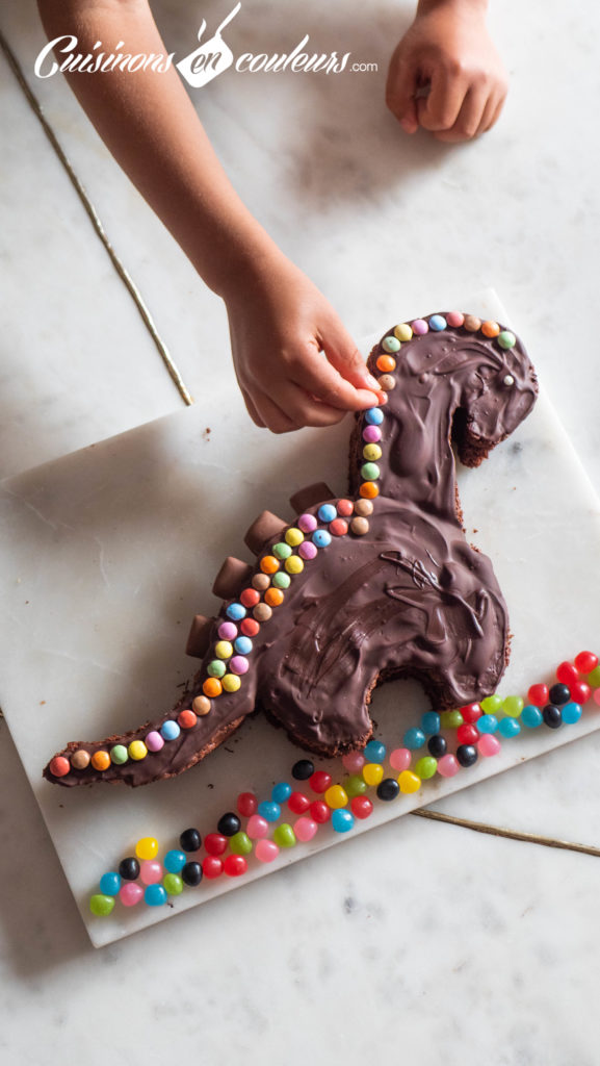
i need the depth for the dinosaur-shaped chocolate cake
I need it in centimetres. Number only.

86.6

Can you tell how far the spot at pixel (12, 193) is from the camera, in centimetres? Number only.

99.0

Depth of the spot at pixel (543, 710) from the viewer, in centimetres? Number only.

91.1

